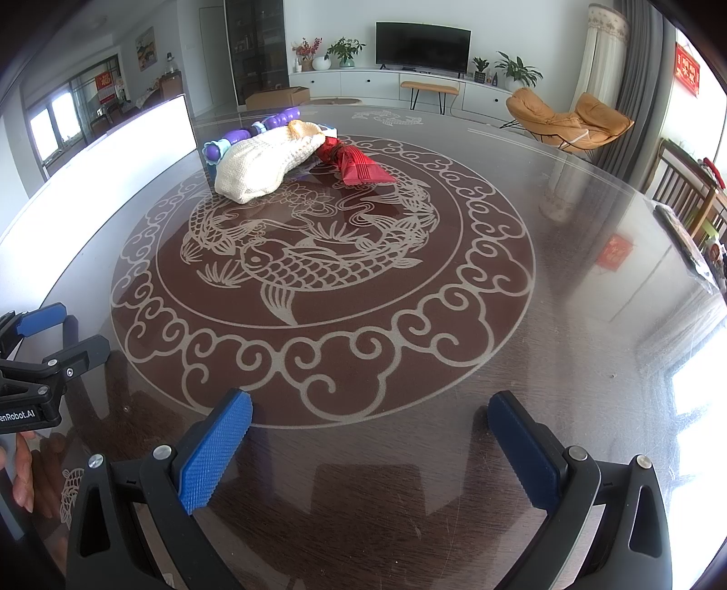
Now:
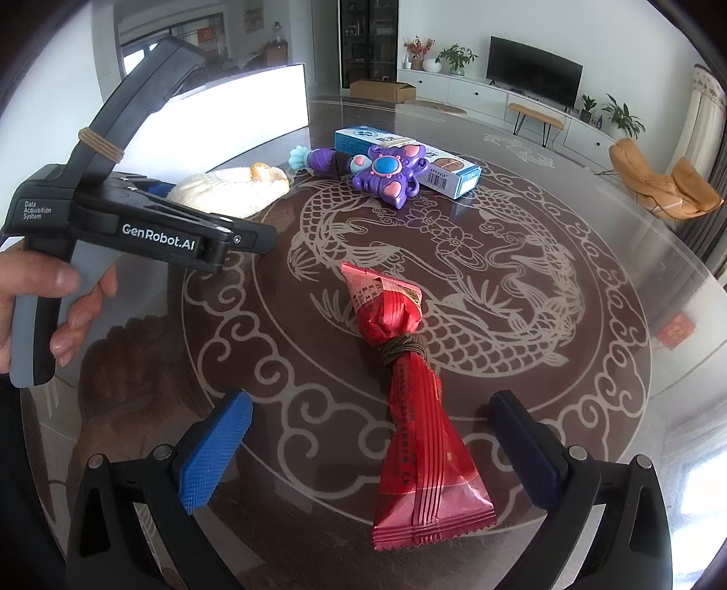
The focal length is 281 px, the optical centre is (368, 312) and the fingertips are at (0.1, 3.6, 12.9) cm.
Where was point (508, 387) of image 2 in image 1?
[358, 292]
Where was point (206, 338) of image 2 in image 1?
[129, 326]
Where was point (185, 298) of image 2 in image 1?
[112, 305]
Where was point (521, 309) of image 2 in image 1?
[368, 233]
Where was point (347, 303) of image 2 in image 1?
[223, 268]
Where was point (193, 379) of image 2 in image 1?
[123, 357]
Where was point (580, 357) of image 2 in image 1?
[436, 256]
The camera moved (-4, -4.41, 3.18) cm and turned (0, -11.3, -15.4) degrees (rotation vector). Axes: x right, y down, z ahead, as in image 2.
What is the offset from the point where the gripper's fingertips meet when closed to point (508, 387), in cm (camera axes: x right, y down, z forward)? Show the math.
Match in image 1: (358, 292)
Lens distortion: too large to triangulate
Estimated depth ~ 11.9 cm
Right of the camera ~ 6.7 cm
Down from the camera ~ 3.6 cm
From the fingertips = (right, down, depth) - fingertips = (6.7, 3.6, 11.9) - (0.1, 3.6, 12.9) = (6.6, 0.0, -1.0) cm
Between the fingers? no
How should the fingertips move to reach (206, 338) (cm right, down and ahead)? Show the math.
Match in image 1: (129, 326)
Lens distortion: too large to triangulate
Estimated depth ~ 13.5 cm
Right of the camera ~ -8.9 cm
Down from the camera ~ 1.5 cm
From the fingertips = (right, down, depth) - fingertips = (-8.9, 1.5, 13.5) - (0.1, 3.6, 12.9) = (-9.0, -2.1, 0.6) cm
Between the fingers? no
